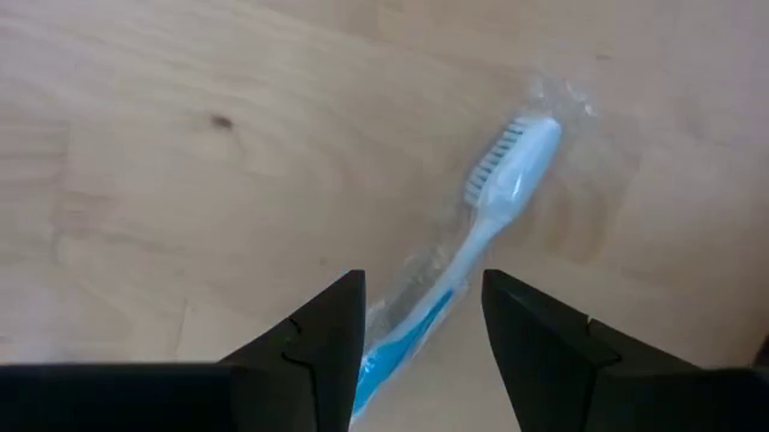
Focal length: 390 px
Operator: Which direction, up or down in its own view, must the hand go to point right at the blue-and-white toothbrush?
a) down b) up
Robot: b) up
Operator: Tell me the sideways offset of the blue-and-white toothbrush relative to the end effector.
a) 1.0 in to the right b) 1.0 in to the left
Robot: a) 1.0 in to the right
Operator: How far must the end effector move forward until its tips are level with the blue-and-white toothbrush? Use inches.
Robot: 0.7 in
